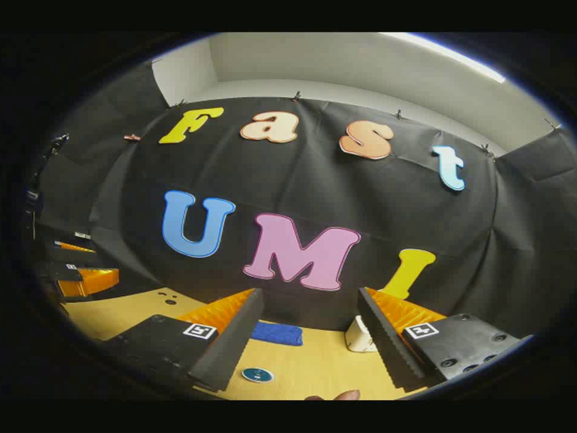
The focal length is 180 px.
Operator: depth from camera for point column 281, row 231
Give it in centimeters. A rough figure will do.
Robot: Approximately 62 cm
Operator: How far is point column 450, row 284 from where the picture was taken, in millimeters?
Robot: Approximately 482 mm
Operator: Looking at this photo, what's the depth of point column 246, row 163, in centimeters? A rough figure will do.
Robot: Approximately 65 cm
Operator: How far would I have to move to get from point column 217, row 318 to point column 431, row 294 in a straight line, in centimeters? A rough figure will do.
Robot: Approximately 82 cm
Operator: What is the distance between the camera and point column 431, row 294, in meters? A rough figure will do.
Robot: Approximately 0.50 m
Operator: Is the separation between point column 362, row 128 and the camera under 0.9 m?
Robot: Yes
